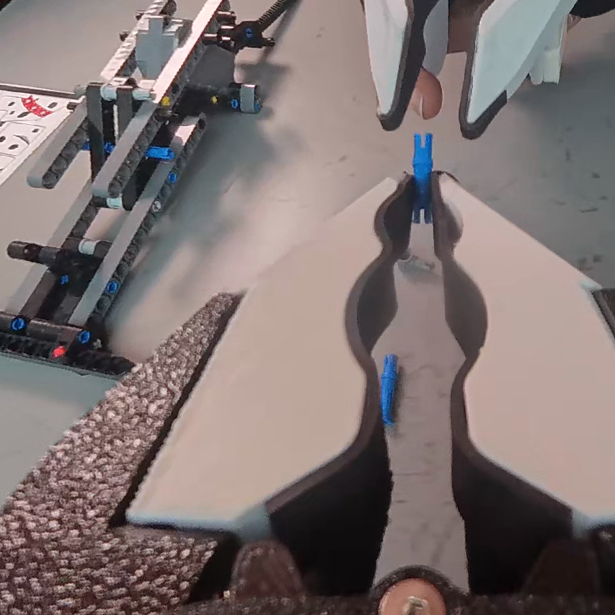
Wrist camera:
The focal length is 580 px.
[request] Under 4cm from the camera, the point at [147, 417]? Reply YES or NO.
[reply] NO.
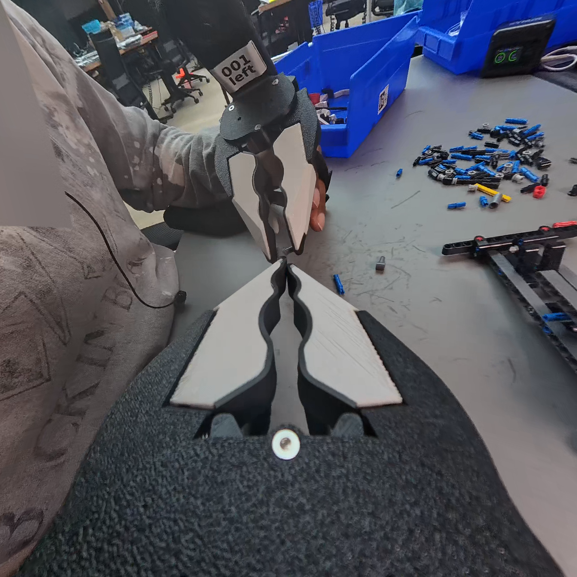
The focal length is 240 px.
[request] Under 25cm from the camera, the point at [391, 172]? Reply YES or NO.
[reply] NO.
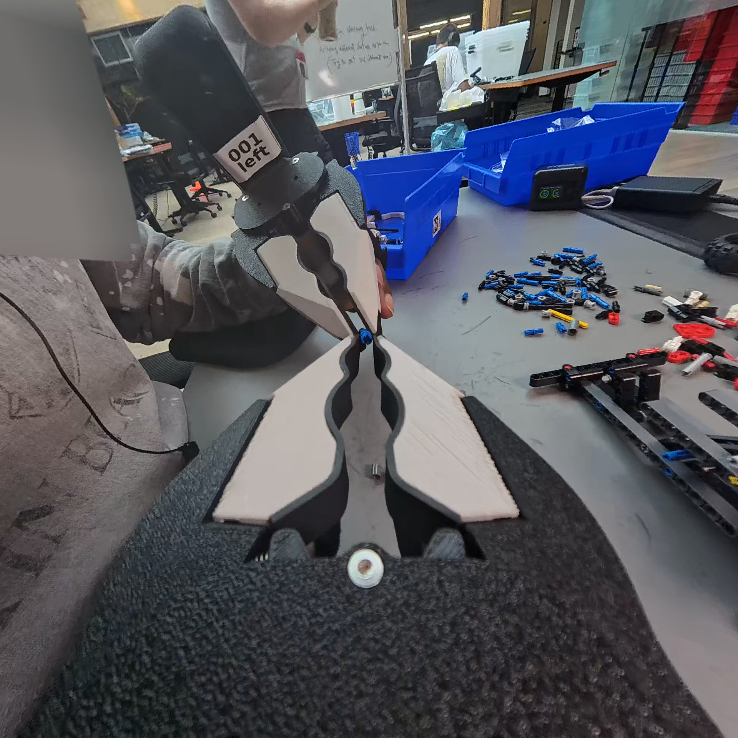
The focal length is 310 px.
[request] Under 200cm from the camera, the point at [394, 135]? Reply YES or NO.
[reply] NO.
